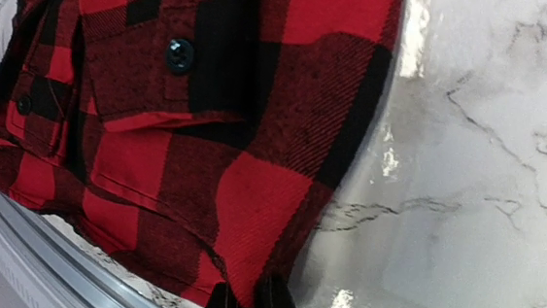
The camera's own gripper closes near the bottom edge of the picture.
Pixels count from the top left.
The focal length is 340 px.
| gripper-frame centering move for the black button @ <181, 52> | Left: 0.02 meters, then up: 0.06 meters |
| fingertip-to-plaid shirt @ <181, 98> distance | 0.07 meters |
